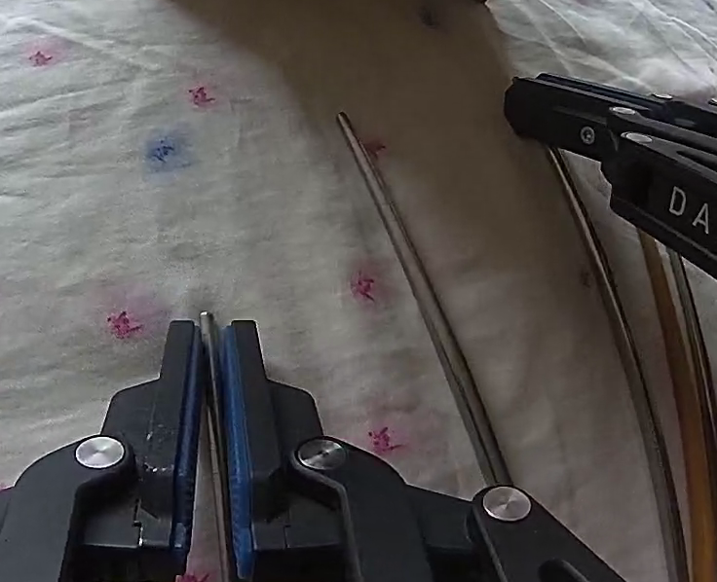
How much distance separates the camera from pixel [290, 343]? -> 136 mm
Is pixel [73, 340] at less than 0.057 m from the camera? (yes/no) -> No
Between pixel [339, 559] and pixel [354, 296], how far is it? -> 83 mm
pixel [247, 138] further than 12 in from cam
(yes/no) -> No
